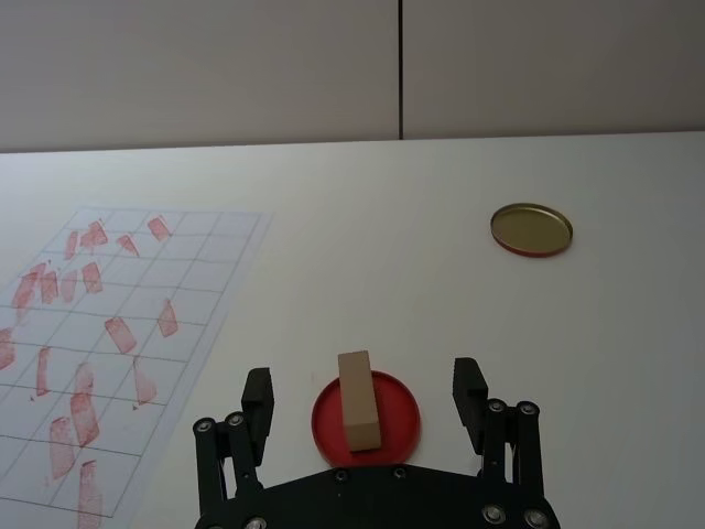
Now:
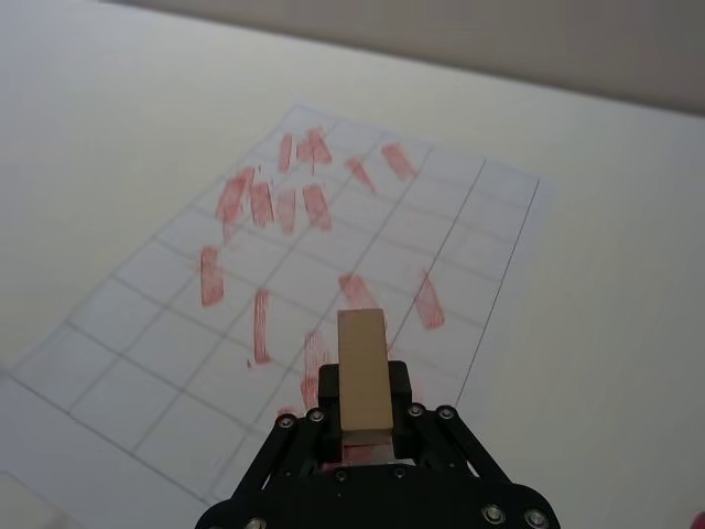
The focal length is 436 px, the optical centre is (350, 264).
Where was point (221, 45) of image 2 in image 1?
[23, 174]
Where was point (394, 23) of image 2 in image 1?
[155, 128]
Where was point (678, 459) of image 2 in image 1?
[323, 368]
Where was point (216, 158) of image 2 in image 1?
[14, 263]
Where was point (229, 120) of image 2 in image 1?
[27, 232]
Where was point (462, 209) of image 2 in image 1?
[201, 250]
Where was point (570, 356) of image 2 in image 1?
[263, 326]
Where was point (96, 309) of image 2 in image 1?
out of view
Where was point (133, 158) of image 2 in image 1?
out of view
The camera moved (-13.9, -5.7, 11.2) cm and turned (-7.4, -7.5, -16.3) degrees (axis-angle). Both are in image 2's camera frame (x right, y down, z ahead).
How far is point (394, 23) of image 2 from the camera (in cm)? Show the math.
Match in image 1: (155, 128)
Lens distortion: small
Corrected for the turn = (155, 128) rotated by (7.4, 7.5, 16.3) degrees = (264, 28)
Parallax in x = 264 - 394 = -130 px
Pixels from centre = 264 - 350 = -86 px
Depth = (focal length * move right - pixels from centre * move ahead) / parallax = (436 * (-13.9) - (-86) * 11.2) / (-130) = (-6060.4 - (-963.2)) / (-130) = -5097.2 / (-130) = 39.2 cm
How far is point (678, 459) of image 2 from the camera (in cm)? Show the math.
Match in image 1: (323, 368)
Lens distortion: small
Corrected for the turn = (323, 368) rotated by (7.4, 7.5, 16.3) degrees = (360, 307)
Parallax in x = 360 - 678 = -318 px
Pixels from centre = 360 - 350 = 10 px
Depth = (focal length * move right - pixels from centre * move ahead) / parallax = (436 * (-13.9) - 10 * 11.2) / (-318) = (-6060.4 - 112) / (-318) = -6172.4 / (-318) = 19.4 cm
